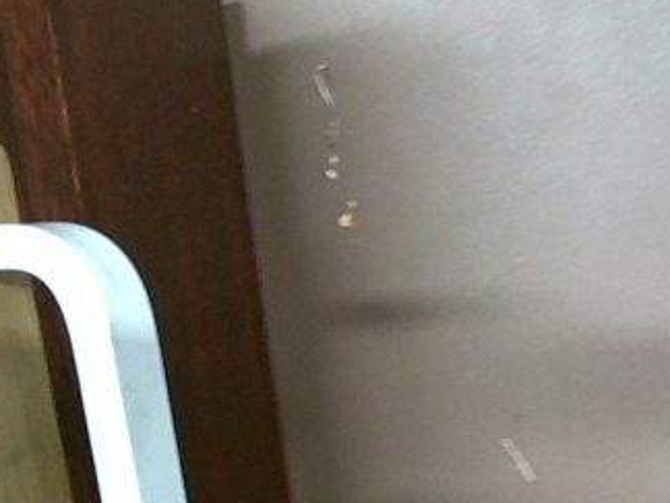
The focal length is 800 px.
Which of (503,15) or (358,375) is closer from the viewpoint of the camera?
(503,15)

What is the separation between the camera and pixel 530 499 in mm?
259

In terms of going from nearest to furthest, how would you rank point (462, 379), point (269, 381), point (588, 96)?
point (588, 96), point (462, 379), point (269, 381)

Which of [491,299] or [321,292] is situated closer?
[491,299]

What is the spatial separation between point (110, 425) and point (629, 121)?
0.17 meters

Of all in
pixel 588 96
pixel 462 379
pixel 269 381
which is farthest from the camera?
pixel 269 381

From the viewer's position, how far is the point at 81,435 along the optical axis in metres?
0.17

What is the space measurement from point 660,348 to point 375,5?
0.470ft

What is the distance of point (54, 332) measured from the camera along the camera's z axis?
0.17 meters

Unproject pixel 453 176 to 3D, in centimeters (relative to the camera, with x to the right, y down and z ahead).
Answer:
(3.9, -2.4, 26.0)

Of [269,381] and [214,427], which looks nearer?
[214,427]

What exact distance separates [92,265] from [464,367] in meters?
0.16

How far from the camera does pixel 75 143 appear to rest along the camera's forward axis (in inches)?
8.32

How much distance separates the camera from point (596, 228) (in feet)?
0.79

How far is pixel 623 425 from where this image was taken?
244 millimetres

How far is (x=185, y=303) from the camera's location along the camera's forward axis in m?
0.24

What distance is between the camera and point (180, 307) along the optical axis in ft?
0.80

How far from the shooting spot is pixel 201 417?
0.25m

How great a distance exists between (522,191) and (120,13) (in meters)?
0.13

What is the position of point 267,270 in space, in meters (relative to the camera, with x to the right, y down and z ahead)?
(-0.023, 0.007, 0.292)

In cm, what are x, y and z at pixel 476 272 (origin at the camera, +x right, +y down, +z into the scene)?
(4.7, 0.7, 26.0)

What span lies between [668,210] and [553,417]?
7.6cm

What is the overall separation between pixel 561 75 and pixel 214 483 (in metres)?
0.16
